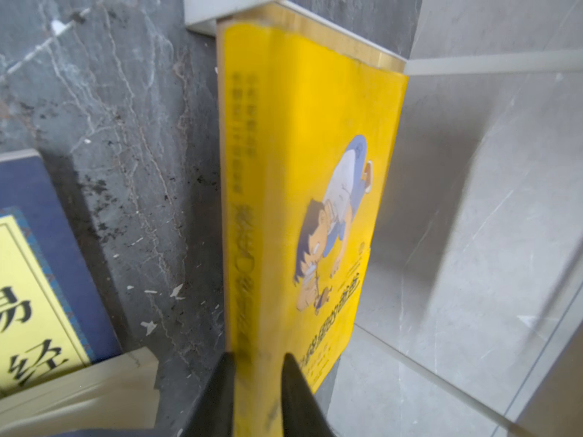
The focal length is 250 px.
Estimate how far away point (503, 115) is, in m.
0.286
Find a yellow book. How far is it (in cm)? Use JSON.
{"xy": [309, 104], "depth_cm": 8.5}
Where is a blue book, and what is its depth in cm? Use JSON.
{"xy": [14, 319], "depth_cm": 9.3}
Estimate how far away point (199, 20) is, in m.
0.107
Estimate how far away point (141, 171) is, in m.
0.121
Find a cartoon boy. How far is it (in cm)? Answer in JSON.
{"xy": [329, 216], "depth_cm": 12.4}
